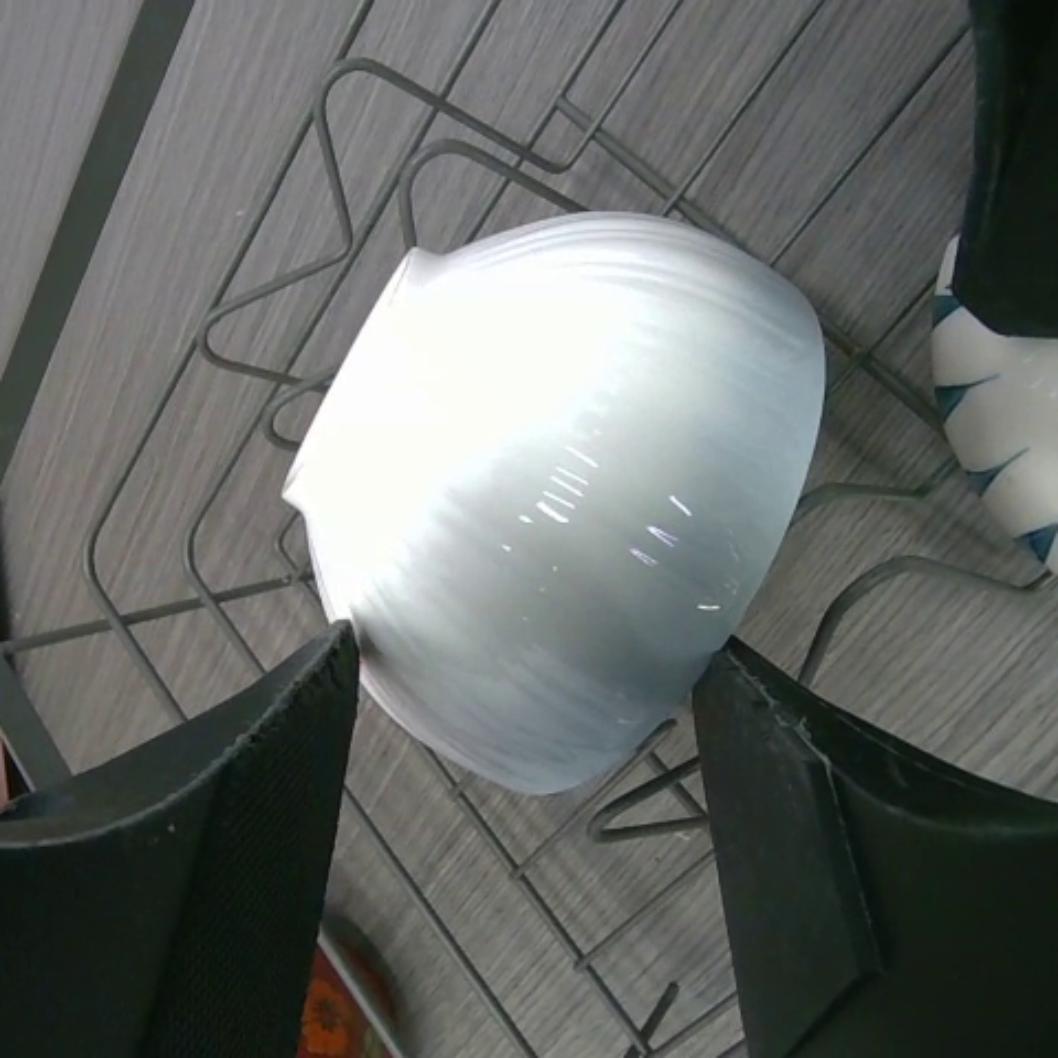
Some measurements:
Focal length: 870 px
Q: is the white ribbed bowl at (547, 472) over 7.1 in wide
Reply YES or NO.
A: NO
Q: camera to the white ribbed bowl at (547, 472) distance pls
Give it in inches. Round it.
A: 5 in
